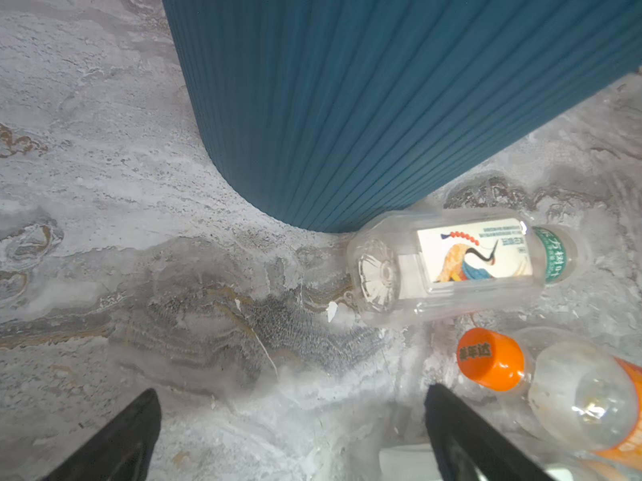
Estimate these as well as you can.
The range from the camera to the surface at (287,167) is 12.6 cm.
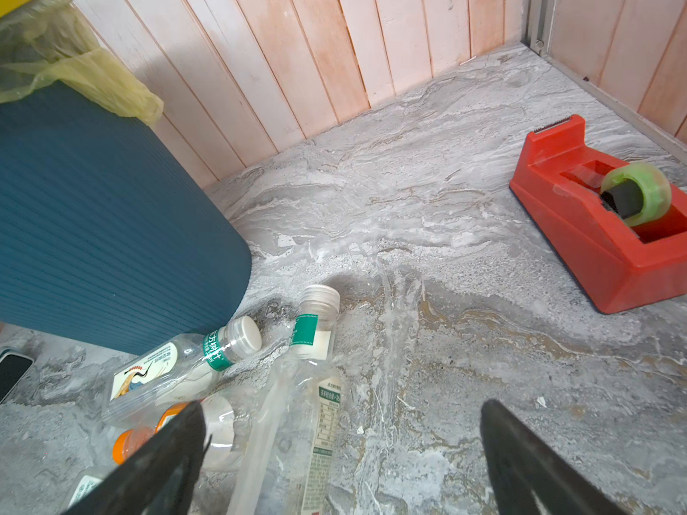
The range from the camera to the surface at (588,351) is 22.2 cm.
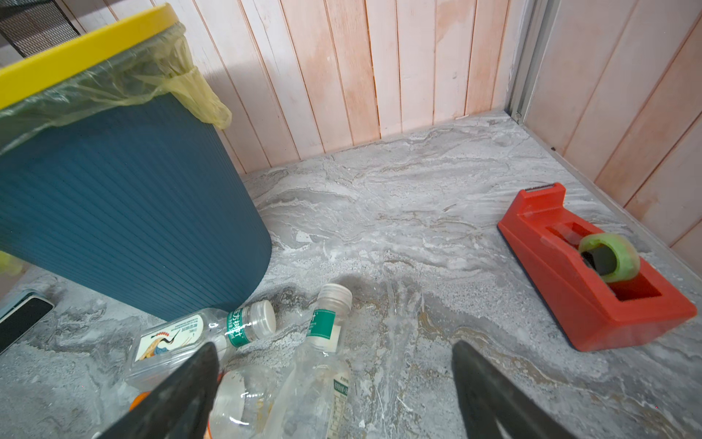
The range from the camera to the surface at (311,399) is 21.7 cm.
